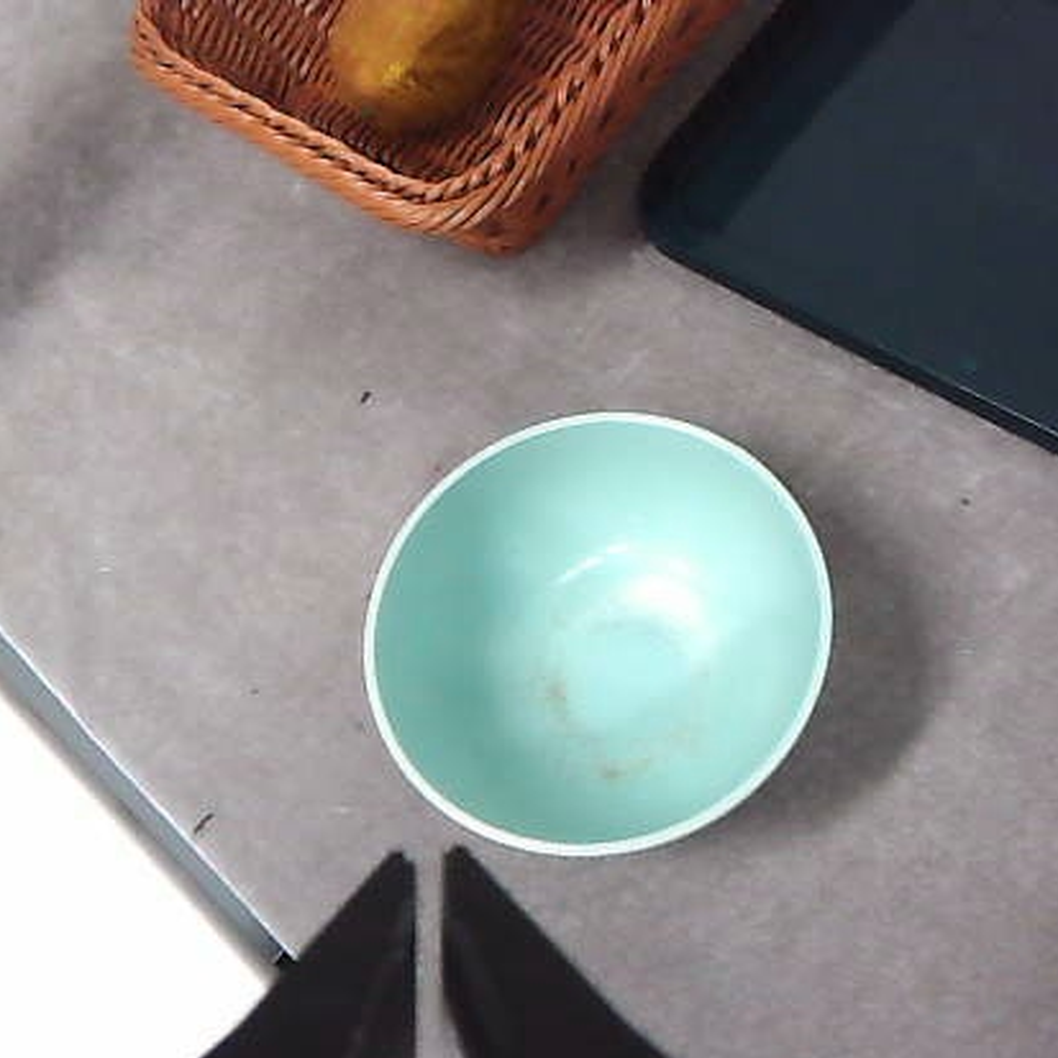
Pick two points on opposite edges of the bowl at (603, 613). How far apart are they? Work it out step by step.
Physical size: about 12.1 cm
Edge pixels: (365, 634), (831, 634)
Size in the image = 831 - 365 = 466 px
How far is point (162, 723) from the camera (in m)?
0.391
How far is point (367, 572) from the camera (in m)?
0.386
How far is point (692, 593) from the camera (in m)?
0.338
